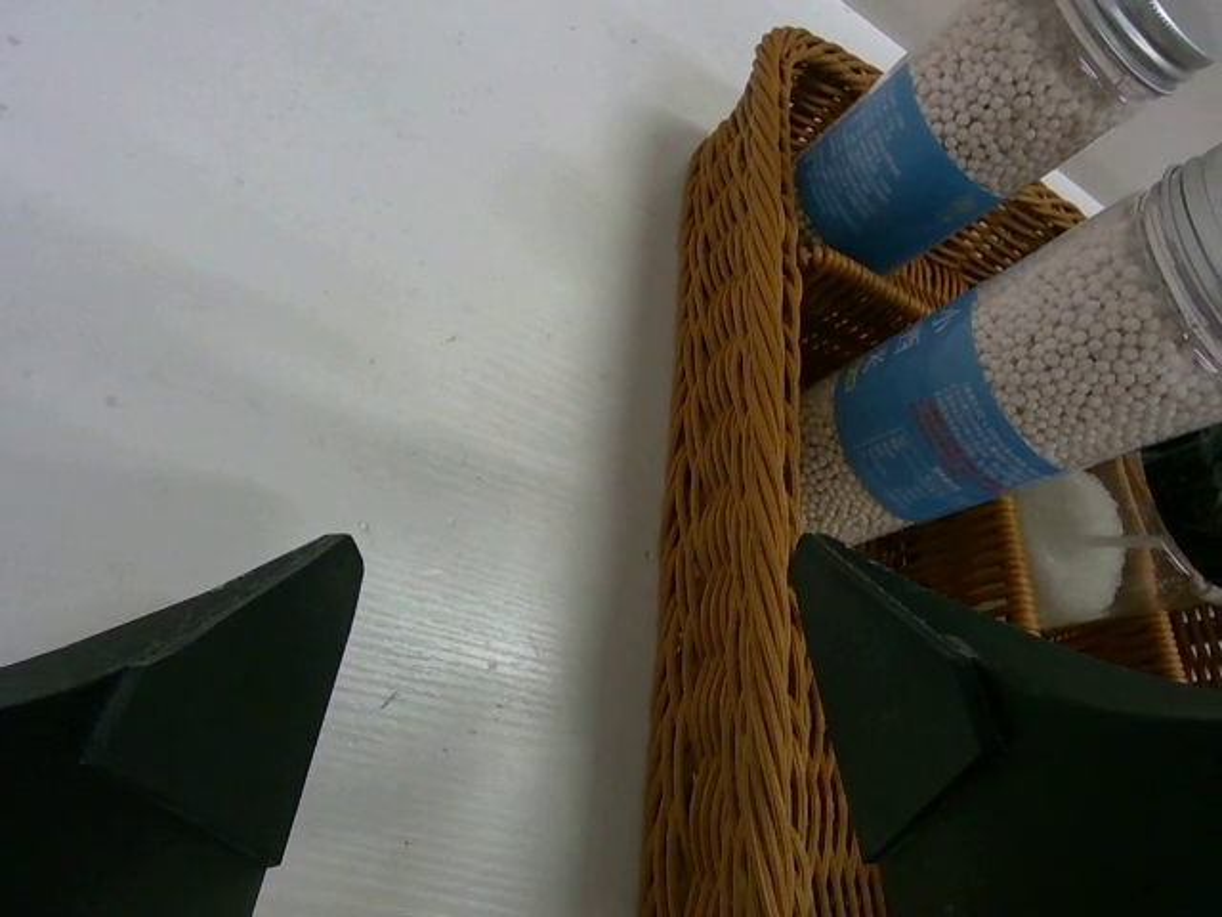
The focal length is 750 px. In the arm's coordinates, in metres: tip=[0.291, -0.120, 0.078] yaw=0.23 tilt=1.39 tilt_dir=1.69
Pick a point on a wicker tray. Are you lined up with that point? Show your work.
Wicker tray: pixel (749, 835)
Going straight down, the gripper lands at: (453, 629)
Error right in the picture ≈ 0.050 m
Error up in the picture ≈ -0.051 m
Picture right, in the arm's axes = (cos(yaw), sin(yaw)) = (cos(0.23), sin(0.23)) = (0.974, 0.228)
Picture up, in the arm's axes = (-sin(yaw), cos(yaw)) = (-0.228, 0.974)
Move = error right × picture right + error up × picture up = 0.050 × (0.974, 0.228) + (-0.051) × (-0.228, 0.974) = (0.060, -0.038) m
Target = tip + move = (0.291, -0.120) + (0.060, -0.038) = (0.351, -0.158) m
Length of the move = √(0.060² + (-0.038)²) = 0.071 m
Lined up (within 0.02 m)? 0.071 ≥ 0.02, so no
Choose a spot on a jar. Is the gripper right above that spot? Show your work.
Jar: pixel (1075, 362)
Going straight down, the gripper lands at: (453, 629)
Error right in the picture ≈ 0.105 m
Error up in the picture ≈ 0.050 m
Picture right, in the arm's axes = (cos(yaw), sin(yaw)) = (cos(0.23), sin(0.23)) = (0.974, 0.228)
Picture up, in the arm's axes = (-sin(yaw), cos(yaw)) = (-0.228, 0.974)
Move = error right × picture right + error up × picture up = 0.105 × (0.974, 0.228) + 0.050 × (-0.228, 0.974) = (0.091, 0.073) m
Target = tip + move = (0.291, -0.120) + (0.091, 0.073) = (0.382, -0.047) m
Length of the move = √(0.091² + 0.073²) = 0.117 m
Lined up (within 0.02 m)? 0.117 ≥ 0.02, so no
